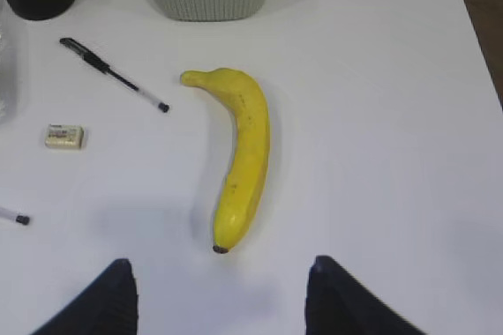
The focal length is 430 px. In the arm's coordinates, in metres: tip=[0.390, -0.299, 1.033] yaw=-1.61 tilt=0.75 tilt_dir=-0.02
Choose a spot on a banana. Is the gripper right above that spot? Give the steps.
Banana: pixel (231, 85)
Spot straight below the gripper: (220, 307)
Gap right in the image: about 0.014 m
Gap up in the image: about 0.205 m
Image right, in the arm's axes = (cos(yaw), sin(yaw)) = (cos(-1.61), sin(-1.61)) = (-0.039, -0.999)
Image up, in the arm's axes = (-sin(yaw), cos(yaw)) = (0.999, -0.039)
Move = gap right * image right + gap up * image up = 0.014 * (-0.039, -0.999) + 0.205 * (0.999, -0.039) = (0.204, -0.022) m
Goal = tip + move = (0.390, -0.299) + (0.204, -0.022) = (0.594, -0.321) m
Distance to move = sqrt(0.204^2 + (-0.022)^2) = 0.205 m
Lined up (within 0.02 m)? 0.205 >= 0.02, so no
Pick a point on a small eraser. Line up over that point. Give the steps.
Small eraser: pixel (60, 136)
Spot straight below the gripper: (220, 307)
Gap right in the image: about -0.154 m
Gap up in the image: about 0.163 m
Image right, in the arm's axes = (cos(yaw), sin(yaw)) = (cos(-1.61), sin(-1.61)) = (-0.039, -0.999)
Image up, in the arm's axes = (-sin(yaw), cos(yaw)) = (0.999, -0.039)
Move = gap right * image right + gap up * image up = -0.154 * (-0.039, -0.999) + 0.163 * (0.999, -0.039) = (0.169, 0.147) m
Goal = tip + move = (0.390, -0.299) + (0.169, 0.147) = (0.559, -0.152) m
Distance to move = sqrt(0.169^2 + 0.147^2) = 0.224 m
Lined up to begin with (within 0.02 m)? 0.224 >= 0.02, so no
